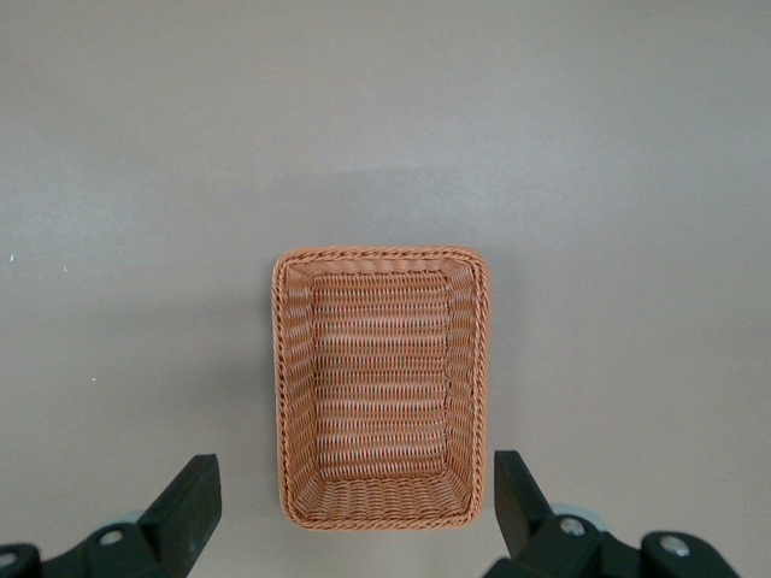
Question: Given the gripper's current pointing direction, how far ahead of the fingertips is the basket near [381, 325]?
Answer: Roughly 425 millimetres.

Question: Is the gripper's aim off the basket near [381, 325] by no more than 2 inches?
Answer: yep

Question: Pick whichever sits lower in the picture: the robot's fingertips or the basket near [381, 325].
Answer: The robot's fingertips.

